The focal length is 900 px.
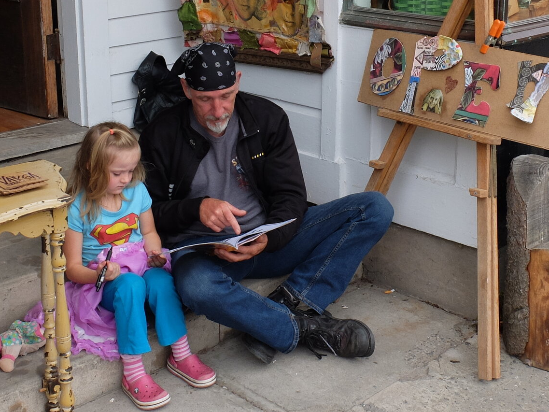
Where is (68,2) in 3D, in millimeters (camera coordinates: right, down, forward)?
(-925, -911, 3961)

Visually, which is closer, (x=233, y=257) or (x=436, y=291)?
(x=233, y=257)

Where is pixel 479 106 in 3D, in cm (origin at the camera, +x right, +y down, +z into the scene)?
(74, -36, 330)

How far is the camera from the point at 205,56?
3174 mm

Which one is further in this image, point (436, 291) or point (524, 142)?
point (436, 291)

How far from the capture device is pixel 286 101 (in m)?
4.07

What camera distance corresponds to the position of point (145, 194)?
314cm

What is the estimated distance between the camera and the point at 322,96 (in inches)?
154

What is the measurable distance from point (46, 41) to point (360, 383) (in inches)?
82.7

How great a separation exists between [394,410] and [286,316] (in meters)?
0.48

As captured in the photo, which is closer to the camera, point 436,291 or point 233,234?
point 233,234

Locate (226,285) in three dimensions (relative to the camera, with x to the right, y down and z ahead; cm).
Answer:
(-17, 27, 314)

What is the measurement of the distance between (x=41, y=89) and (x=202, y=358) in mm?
1586

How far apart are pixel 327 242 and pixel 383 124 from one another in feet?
1.94

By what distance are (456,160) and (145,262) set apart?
1.28 meters

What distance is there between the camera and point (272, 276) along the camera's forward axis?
361 cm

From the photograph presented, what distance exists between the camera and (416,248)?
3.82m

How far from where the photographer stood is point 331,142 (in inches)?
155

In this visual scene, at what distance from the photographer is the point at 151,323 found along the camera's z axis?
3.21 meters

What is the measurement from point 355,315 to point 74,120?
1.56m

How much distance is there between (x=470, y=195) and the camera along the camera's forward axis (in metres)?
3.51
